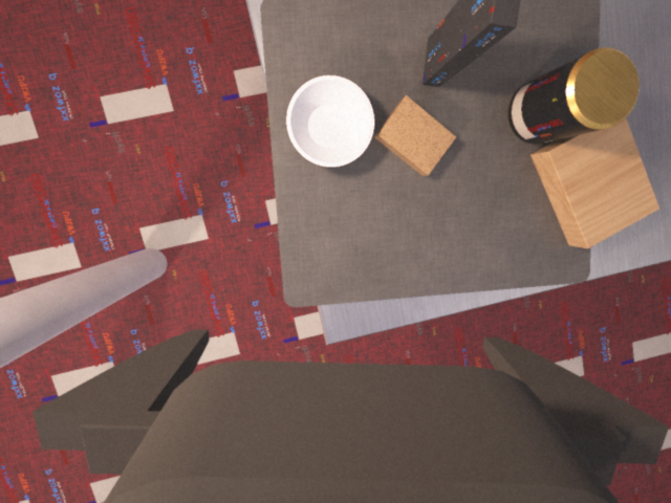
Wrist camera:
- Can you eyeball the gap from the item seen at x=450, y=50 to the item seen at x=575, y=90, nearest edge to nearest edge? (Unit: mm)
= 88
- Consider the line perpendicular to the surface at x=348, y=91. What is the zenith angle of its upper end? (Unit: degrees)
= 56
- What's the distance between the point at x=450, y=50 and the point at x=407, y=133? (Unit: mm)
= 93
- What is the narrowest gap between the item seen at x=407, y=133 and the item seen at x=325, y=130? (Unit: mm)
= 13
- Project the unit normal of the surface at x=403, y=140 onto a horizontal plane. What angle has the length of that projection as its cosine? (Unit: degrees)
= 90
